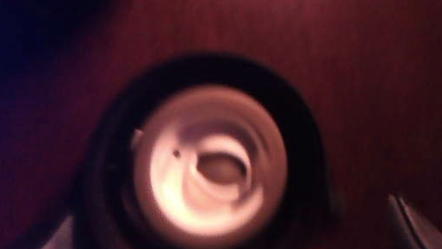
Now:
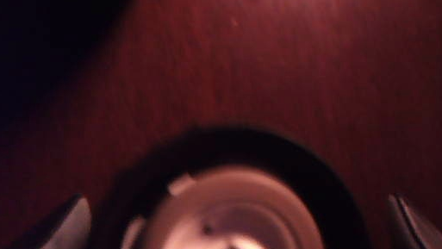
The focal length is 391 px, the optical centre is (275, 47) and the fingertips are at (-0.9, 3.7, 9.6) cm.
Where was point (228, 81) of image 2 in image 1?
[227, 21]
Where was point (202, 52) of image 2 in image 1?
out of view
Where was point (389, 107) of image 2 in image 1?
[367, 44]
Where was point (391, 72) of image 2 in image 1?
[369, 15]
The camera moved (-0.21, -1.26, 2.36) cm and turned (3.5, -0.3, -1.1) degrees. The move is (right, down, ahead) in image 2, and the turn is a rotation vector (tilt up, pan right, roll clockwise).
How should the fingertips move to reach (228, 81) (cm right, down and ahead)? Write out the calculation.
In image 1: (227, 21)
Lens distortion: small
With the camera's turn undone = (227, 21) rotated by (-3.5, 0.3, 1.1) degrees = (229, 44)
Parallax in y = 44 - 81 = -37 px
Pixels from centre = 44 - 47 = -3 px
Depth = (focal length * move down - pixels from centre * move ahead) / parallax = (391 * (-1.26) - (-3) * 2.36) / (-37) = (-492.66 - (-7.08)) / (-37) = -485.58 / (-37) = 13.1 cm
Right of the camera = (x - centre x) * depth / focal length = (228 - 275) * 13.1 / 391 = -1.6 cm
Down from the camera = (y - centre y) * depth / focal length = (81 - 47) * 13.1 / 391 = 1.1 cm
Offset = (right, down, depth) - fingertips = (-1.6, 1.1, 13.1) - (-0.9, 3.7, 9.6) = (-0.7, -2.6, 3.5) cm
Between the fingers? no
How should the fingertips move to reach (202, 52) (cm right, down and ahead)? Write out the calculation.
In image 1: out of view, so can't triangulate
Depth: about 13.3 cm
Right of the camera = (x - centre x) * depth / focal length = (202 - 275) * 13.3 / 391 = -2.5 cm
Down from the camera = (y - centre y) * depth / focal length = (52 - 47) * 13.3 / 391 = 0.2 cm
Offset = (right, down, depth) - fingertips = (-2.5, 0.2, 13.3) - (-0.9, 3.7, 9.6) = (-1.6, -3.5, 3.7) cm
Between the fingers? no
